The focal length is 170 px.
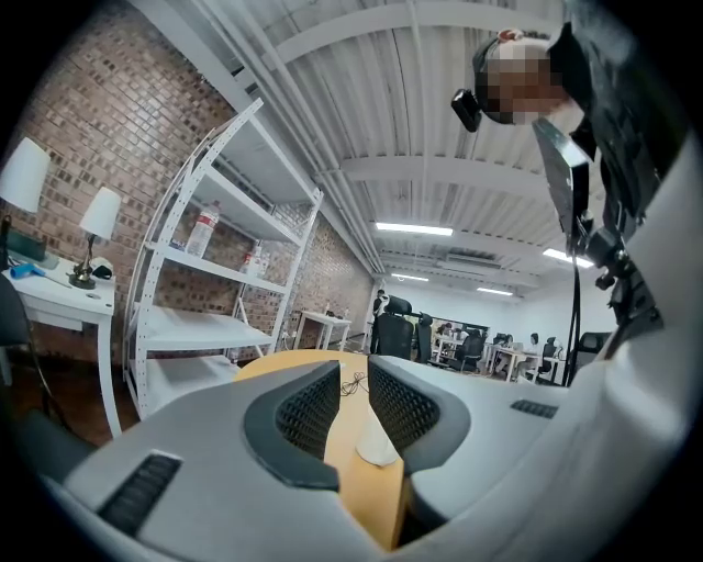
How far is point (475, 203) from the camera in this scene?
80.31 inches

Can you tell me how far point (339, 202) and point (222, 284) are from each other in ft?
6.31

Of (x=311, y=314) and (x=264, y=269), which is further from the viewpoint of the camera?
(x=311, y=314)

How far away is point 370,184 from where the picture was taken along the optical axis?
2.36 metres

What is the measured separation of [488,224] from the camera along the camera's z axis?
2336mm

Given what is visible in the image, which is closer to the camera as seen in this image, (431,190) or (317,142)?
(317,142)

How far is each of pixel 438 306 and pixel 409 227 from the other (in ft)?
10.12

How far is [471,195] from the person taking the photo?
6.337 feet

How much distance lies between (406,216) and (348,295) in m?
2.25

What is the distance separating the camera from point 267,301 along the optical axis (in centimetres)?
177.0

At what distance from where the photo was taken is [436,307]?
4.44m

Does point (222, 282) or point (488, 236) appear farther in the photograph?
point (488, 236)

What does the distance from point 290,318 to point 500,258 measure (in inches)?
179.49

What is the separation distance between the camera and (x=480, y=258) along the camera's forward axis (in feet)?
11.10

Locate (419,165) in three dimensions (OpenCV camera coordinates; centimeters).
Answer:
(75.0, -132.2, 160.7)

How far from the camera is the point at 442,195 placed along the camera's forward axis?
2152mm

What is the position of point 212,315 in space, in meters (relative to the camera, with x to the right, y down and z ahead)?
(-1.172, 0.297, 1.119)
